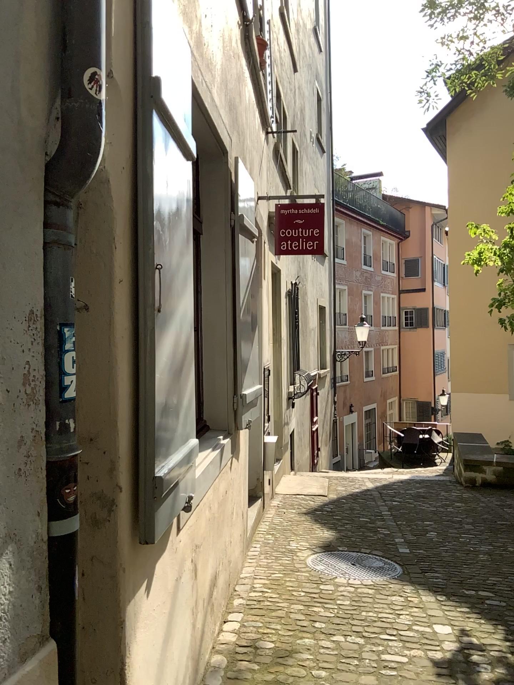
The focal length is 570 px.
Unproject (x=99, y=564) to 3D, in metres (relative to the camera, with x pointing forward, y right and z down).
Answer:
(1.63, -0.45, 0.64)

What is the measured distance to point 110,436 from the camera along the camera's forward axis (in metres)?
1.64

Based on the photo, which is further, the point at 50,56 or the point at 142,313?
the point at 142,313

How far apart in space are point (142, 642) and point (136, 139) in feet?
5.01

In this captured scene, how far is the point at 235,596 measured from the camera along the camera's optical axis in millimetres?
3527

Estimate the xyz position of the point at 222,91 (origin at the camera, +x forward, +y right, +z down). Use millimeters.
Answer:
(3541, -223, -1552)

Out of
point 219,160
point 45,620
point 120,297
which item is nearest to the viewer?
point 45,620

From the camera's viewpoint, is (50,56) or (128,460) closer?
(50,56)

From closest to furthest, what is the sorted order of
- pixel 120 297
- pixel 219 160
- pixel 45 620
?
pixel 45 620 → pixel 120 297 → pixel 219 160

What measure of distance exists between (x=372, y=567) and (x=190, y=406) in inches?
99.2

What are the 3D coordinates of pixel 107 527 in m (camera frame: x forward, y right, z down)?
(1.63, -0.43, 0.53)

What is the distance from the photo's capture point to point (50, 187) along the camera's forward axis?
4.37ft

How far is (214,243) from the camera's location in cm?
352

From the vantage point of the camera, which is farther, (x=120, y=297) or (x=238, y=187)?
(x=238, y=187)

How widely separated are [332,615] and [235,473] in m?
1.01

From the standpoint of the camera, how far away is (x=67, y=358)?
1359mm

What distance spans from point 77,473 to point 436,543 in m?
3.95

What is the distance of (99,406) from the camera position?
162 centimetres

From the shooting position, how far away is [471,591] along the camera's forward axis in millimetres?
3723

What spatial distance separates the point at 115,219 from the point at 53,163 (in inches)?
12.3

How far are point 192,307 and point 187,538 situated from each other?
1019 mm

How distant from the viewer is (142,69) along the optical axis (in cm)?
167

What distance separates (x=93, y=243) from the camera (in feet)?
5.21
